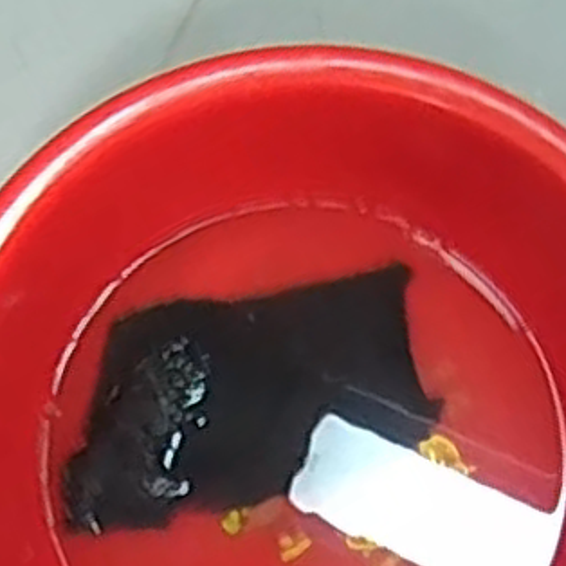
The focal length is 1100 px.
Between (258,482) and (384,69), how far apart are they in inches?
9.36

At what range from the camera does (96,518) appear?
0.596 m

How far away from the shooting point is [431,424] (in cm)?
64.1

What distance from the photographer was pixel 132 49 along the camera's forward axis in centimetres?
70.9

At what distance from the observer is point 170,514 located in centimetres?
60.8

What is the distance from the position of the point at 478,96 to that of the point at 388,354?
0.162m

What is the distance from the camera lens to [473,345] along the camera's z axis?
0.648 metres

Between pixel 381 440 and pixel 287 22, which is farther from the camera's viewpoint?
pixel 287 22

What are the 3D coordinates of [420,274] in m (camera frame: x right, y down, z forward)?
(0.082, -0.005, 0.656)

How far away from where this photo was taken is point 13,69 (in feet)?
2.306

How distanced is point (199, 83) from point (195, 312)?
0.135 m

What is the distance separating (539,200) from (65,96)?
0.307 meters

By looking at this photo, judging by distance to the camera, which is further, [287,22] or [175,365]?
[287,22]

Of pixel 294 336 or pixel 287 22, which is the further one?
pixel 287 22

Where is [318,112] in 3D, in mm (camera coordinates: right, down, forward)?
(18, -88, 582)

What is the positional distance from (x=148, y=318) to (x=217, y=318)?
40 mm

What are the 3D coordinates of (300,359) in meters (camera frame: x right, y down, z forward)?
(0.010, 0.045, 0.641)

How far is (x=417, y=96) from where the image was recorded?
1.875 feet

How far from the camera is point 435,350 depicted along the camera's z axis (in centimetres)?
65.0

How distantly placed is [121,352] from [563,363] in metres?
0.246

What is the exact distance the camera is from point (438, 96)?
1.878 feet
